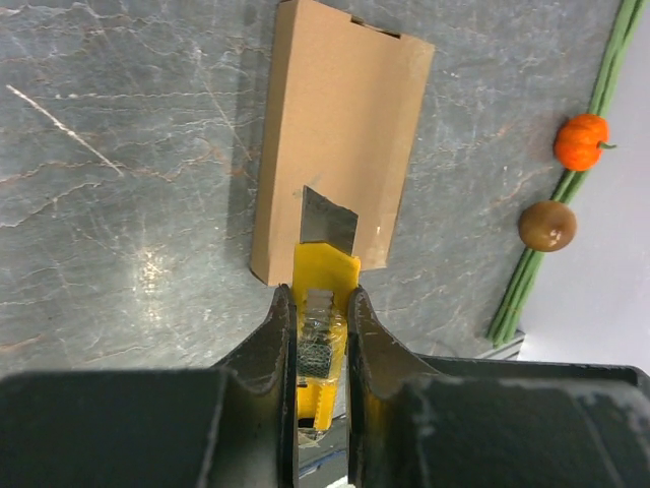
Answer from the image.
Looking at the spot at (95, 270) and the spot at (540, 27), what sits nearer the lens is the spot at (95, 270).
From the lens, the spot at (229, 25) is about 255 mm away.
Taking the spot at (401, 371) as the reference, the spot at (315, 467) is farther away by 419 mm.
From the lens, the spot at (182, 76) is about 249 mm away.
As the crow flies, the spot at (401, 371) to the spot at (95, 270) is 247 mm.
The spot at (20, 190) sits 219 mm from the camera.
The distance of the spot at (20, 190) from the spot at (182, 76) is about 113 mm.
